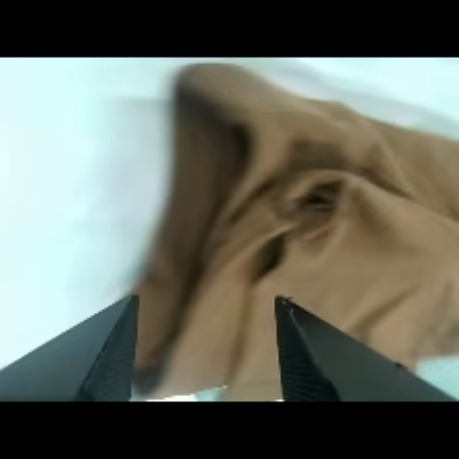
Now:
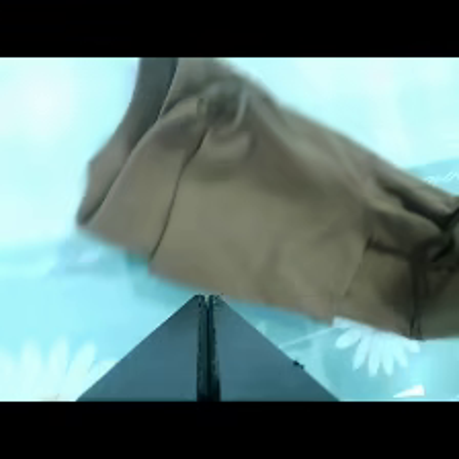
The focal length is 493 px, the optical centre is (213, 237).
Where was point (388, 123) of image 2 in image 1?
out of view
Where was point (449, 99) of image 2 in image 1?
out of view
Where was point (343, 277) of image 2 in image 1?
out of view
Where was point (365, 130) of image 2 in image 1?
out of view
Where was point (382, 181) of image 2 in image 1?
out of view
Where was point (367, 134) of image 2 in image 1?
out of view
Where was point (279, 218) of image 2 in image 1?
out of view
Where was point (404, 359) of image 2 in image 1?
out of view
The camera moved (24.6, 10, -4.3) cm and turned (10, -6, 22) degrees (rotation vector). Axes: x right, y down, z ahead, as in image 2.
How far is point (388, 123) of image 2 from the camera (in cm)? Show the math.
Match in image 1: out of view, so can't triangulate
Depth ≈ 48.8 cm
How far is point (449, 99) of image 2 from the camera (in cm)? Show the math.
Match in image 1: out of view, so can't triangulate
Depth ≈ 52.3 cm
